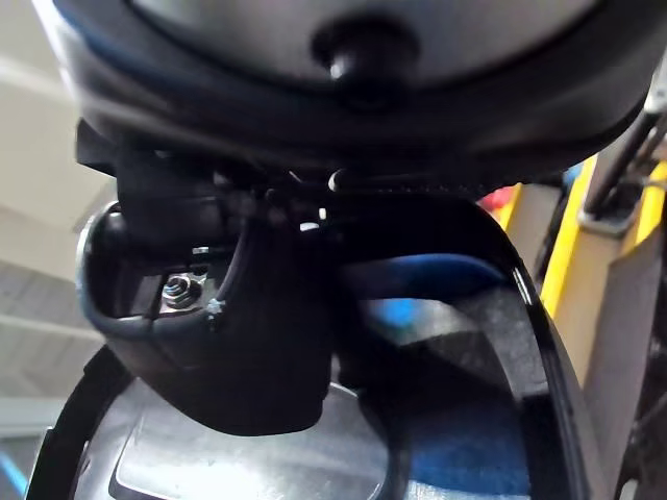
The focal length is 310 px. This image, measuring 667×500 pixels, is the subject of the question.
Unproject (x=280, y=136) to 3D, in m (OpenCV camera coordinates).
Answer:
(-0.011, -0.021, 0.056)

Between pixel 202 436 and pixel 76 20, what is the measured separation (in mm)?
137

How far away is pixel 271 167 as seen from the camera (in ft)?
0.199

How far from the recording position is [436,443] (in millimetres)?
99

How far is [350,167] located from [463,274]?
56 mm

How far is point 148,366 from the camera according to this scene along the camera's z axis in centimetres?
6.4

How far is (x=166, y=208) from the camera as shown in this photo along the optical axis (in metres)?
0.061

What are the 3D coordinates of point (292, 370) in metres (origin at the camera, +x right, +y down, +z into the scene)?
(-0.012, 0.029, 0.080)

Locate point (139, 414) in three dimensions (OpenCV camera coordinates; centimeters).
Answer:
(-8.9, 7.0, 13.7)

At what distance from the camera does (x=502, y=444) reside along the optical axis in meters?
0.089

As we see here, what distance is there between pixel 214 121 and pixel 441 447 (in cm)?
10.8

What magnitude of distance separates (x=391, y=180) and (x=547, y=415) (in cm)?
6.7

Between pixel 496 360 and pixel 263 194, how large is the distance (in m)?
0.080

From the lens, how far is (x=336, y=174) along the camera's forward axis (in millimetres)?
63

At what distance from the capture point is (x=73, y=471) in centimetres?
14.2

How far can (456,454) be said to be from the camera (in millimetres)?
95

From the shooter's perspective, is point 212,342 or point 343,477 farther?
point 343,477

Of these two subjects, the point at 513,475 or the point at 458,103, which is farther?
the point at 513,475

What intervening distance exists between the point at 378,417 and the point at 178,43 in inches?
4.51

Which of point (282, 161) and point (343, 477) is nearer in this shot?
point (282, 161)

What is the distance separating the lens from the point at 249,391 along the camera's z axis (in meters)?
0.075
